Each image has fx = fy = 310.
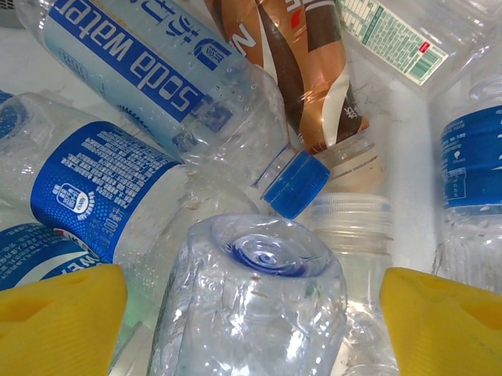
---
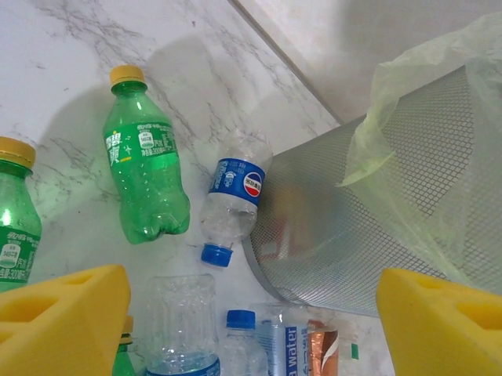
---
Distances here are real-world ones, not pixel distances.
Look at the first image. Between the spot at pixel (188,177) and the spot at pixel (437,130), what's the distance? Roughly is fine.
16 cm
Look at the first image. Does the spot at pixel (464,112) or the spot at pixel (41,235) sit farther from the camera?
the spot at pixel (464,112)
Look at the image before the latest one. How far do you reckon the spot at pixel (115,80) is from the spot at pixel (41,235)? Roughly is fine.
7 cm
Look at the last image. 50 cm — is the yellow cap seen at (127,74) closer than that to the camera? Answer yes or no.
yes
